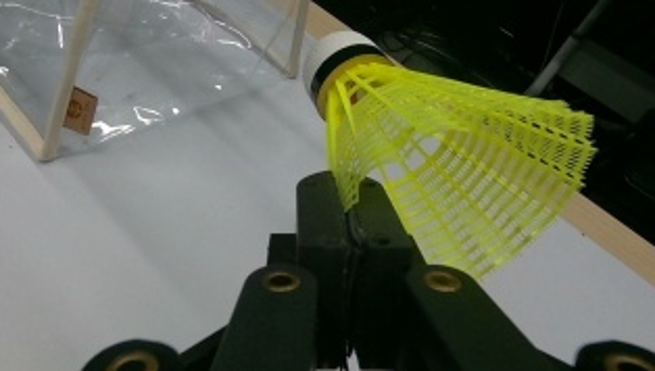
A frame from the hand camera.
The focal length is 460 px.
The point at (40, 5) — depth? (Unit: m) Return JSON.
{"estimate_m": 0.396}
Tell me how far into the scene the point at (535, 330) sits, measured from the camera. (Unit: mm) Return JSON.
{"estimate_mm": 329}
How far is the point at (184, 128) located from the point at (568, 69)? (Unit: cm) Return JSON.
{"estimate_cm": 146.4}
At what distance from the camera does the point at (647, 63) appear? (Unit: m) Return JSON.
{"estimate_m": 1.409}
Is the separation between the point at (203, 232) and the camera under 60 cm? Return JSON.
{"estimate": true}
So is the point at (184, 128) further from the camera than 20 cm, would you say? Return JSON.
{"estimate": true}
